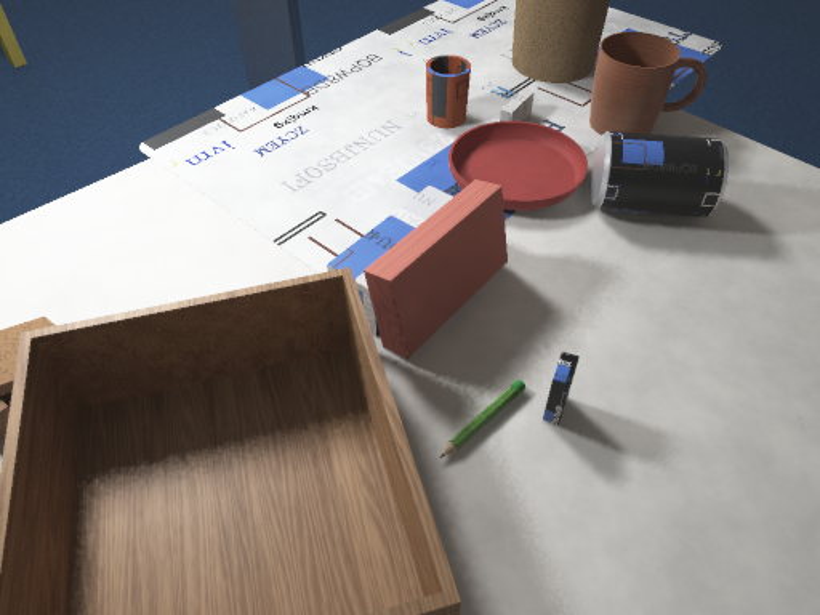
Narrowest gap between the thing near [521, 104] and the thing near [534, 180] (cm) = 1.0
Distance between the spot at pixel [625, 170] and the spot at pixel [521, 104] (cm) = 18.9
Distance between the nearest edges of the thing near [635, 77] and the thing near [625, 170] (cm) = 7.1
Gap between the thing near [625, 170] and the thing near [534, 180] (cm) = 0.6
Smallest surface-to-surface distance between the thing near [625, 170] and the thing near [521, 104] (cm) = 11.6
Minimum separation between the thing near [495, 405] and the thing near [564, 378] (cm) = 1.9
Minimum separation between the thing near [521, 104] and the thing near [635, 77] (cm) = 6.4
